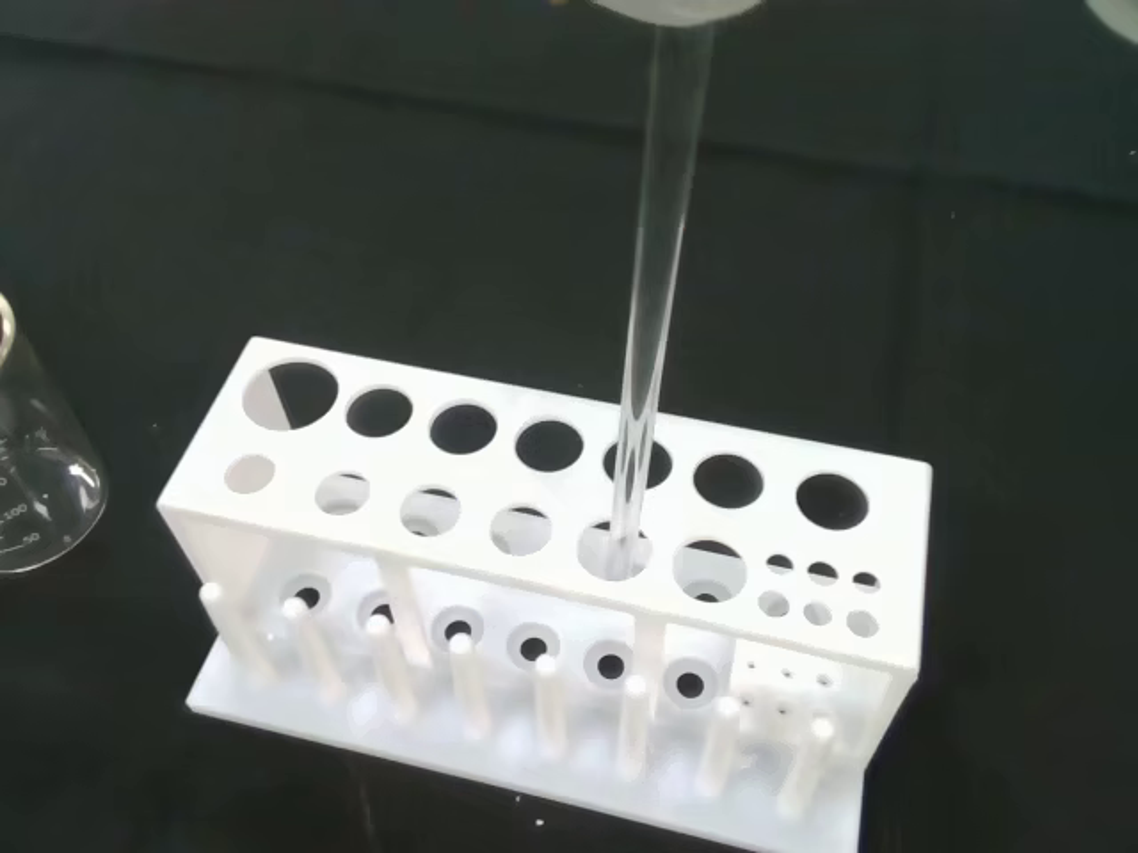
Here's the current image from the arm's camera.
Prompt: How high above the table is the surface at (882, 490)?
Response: ~9.1 cm

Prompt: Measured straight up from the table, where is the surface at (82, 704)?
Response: ~0.0 cm

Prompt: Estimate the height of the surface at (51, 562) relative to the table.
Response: ~0.0 cm

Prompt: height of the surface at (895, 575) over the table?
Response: ~9.1 cm

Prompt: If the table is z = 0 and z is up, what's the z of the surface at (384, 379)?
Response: ~9.1 cm

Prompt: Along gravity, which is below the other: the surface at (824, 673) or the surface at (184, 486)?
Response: the surface at (824, 673)

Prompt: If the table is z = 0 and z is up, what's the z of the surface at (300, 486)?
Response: ~9.0 cm

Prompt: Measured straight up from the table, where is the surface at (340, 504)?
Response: ~7.9 cm

